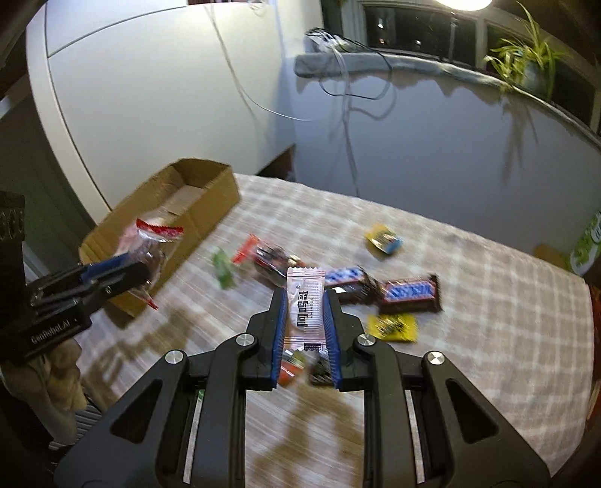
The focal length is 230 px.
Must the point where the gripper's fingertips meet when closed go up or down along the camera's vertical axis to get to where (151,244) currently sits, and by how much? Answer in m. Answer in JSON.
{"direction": "up", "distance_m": 0.030}

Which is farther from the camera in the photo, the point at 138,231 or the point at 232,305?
the point at 232,305

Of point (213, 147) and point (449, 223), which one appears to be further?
point (449, 223)

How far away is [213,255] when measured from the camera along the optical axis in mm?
289

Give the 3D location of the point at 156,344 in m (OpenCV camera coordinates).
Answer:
(-0.163, 0.120, 0.202)

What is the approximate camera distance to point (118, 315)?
22.9cm

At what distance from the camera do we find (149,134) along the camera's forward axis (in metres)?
0.35

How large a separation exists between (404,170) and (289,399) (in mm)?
674

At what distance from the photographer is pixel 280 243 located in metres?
0.29

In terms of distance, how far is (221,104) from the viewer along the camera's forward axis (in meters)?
0.47

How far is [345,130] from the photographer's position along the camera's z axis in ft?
2.17

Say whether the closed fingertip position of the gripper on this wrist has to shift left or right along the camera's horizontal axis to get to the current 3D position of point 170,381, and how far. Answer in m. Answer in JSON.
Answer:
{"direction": "left", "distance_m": 0.040}

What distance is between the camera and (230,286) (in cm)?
25.3

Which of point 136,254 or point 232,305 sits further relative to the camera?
point 232,305

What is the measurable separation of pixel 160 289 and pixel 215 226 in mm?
125

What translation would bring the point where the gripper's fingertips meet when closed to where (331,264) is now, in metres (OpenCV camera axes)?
(0.032, -0.006, 0.130)

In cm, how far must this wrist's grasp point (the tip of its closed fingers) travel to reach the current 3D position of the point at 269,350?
5.8

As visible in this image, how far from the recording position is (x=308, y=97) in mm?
640

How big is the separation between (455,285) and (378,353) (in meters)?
0.21

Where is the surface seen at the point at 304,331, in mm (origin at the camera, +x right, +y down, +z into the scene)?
(1, 49, 114)

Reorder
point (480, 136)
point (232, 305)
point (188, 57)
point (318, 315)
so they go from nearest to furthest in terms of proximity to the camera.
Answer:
1. point (318, 315)
2. point (232, 305)
3. point (188, 57)
4. point (480, 136)

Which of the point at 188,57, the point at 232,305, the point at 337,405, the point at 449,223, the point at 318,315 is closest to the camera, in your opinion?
the point at 318,315

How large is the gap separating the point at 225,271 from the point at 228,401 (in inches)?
8.56

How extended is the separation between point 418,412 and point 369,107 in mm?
688

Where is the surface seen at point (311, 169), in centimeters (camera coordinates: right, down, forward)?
(3.5, -25.6, 84.3)

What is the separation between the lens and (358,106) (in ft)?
1.91

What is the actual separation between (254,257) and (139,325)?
17.4 centimetres
